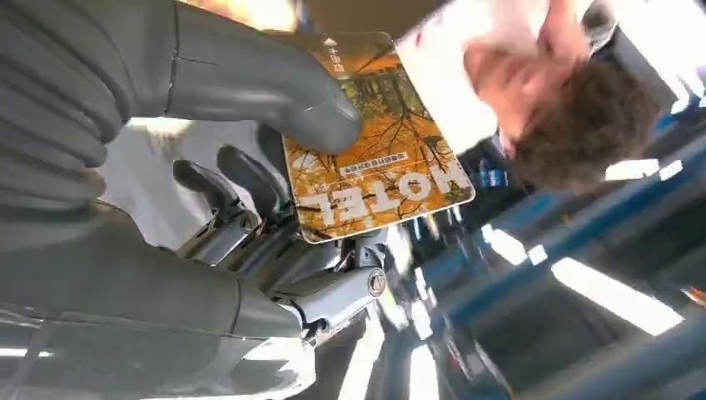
The surface at 415,26 — depth?
A. 7.4 cm
B. 25.3 cm
C. 13.7 cm
D. 4.0 cm
B
Please report the distance between the lens and the surface at 319,18.
A. 14.5 cm
B. 7.4 cm
C. 54.7 cm
D. 28.1 cm
D
How distant is the surface at 319,18 from the surface at 415,26?
A. 20.8 cm
B. 12.8 cm
C. 7.8 cm
C
